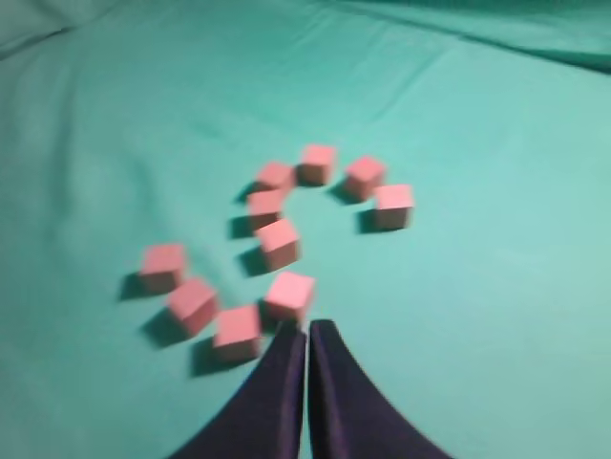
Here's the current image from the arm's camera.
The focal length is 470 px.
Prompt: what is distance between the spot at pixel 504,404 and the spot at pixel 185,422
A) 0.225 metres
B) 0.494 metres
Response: A)

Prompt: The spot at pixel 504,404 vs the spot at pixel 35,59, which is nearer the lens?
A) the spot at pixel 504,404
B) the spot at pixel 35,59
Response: A)

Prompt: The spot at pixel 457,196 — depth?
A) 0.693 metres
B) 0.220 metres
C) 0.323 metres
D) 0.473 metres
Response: D)

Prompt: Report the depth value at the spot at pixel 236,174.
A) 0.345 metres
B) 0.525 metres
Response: B)

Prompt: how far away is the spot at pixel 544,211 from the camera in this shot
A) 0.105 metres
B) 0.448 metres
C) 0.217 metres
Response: B)

